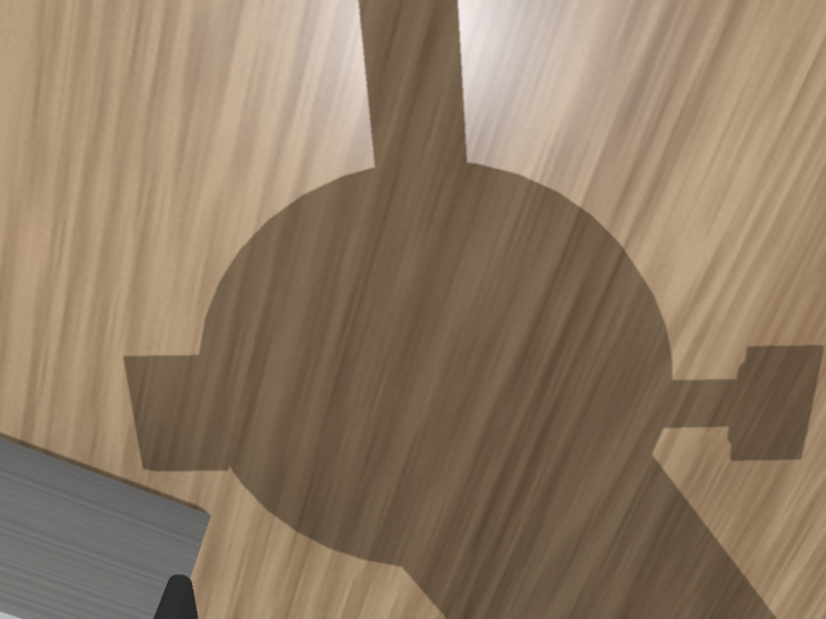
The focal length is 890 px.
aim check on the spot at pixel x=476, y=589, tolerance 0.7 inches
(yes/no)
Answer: No.
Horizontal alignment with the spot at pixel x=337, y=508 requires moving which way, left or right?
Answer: It's left for the spot at pixel x=337, y=508.
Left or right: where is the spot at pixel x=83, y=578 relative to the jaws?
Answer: Left, as far as I can tell.
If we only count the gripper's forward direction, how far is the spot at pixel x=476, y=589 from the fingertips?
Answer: Around 4.7 centimetres to go.
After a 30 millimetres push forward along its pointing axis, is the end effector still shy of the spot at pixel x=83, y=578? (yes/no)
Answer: No.
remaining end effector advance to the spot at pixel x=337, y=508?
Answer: That'd be 4.7 centimetres.
